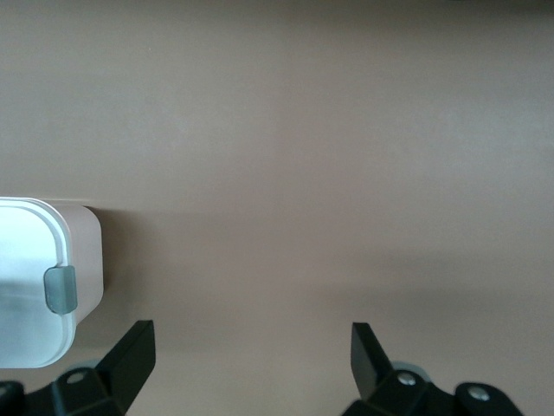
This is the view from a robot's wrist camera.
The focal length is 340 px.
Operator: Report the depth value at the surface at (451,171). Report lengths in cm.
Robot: 57.7 cm
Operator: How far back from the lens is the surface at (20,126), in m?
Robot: 0.576 m
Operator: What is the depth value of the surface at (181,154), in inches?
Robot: 22.8 in
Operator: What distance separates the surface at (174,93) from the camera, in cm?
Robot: 56.9 cm
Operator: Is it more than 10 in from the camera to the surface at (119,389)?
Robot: No
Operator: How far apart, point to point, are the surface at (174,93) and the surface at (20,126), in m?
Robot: 0.276 m
